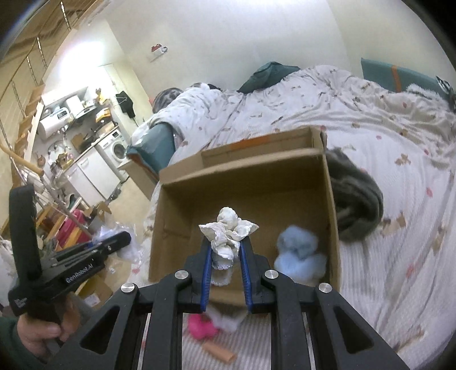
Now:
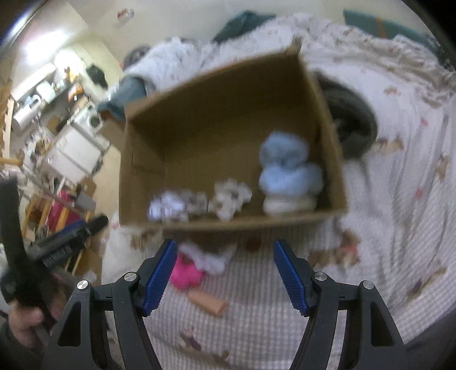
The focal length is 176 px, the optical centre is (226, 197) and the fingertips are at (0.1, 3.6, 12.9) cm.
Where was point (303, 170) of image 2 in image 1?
[311, 260]
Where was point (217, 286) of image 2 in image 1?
[228, 340]
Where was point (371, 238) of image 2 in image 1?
[361, 310]
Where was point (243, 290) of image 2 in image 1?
[249, 346]
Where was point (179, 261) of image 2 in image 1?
[198, 317]
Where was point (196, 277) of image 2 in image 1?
[212, 332]
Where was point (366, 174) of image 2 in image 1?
[367, 255]
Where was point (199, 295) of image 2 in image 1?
[213, 345]
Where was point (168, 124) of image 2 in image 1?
[197, 194]
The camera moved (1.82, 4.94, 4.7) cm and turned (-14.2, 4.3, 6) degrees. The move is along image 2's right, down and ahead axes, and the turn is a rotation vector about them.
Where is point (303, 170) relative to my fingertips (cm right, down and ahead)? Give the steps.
Match in image 1: (311, 260)
Lens distortion: too large to triangulate
Depth ≈ 17.8 cm
Right of the camera ≈ 8.5 cm
Down from the camera ≈ -3.0 cm
Offset = (right, down, depth) - fingertips = (8.5, -3.0, 17.8) - (0.1, 3.6, 12.9) = (8.4, -6.6, 4.9) cm
Between the fingers? no
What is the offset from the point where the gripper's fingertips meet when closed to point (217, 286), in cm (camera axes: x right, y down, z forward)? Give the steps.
Match in image 1: (228, 340)
Lens distortion: too large to triangulate
Depth ≈ 20.4 cm
Right of the camera ≈ -1.2 cm
Down from the camera ≈ 11.4 cm
Offset = (right, down, depth) - fingertips = (-1.2, 11.4, 20.4) - (0.1, 3.6, 12.9) = (-1.3, 7.8, 7.5) cm
Between the fingers? no
